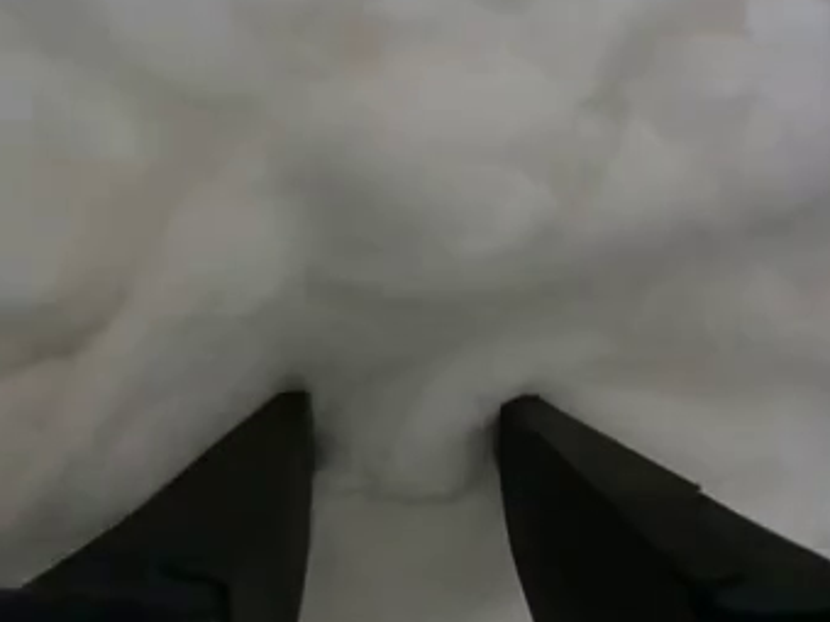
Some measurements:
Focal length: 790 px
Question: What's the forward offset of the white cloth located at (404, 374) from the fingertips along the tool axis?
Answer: 0.006 meters

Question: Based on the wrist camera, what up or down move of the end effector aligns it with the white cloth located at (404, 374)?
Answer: Up 0.006 meters

